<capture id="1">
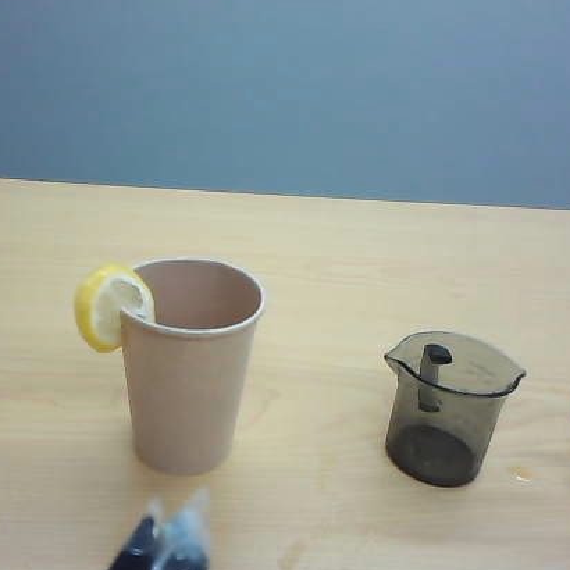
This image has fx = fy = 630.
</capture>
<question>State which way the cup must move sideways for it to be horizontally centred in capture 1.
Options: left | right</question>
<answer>right</answer>
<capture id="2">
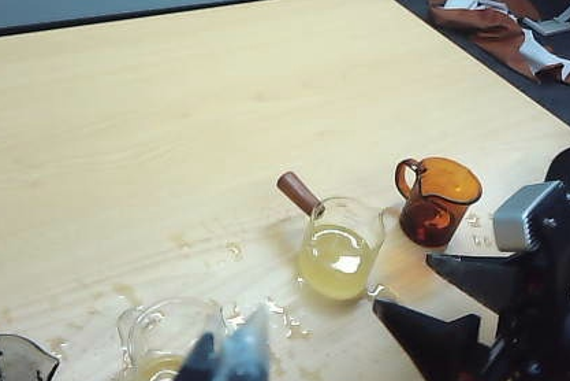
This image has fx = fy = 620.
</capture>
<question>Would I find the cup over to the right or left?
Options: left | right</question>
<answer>right</answer>
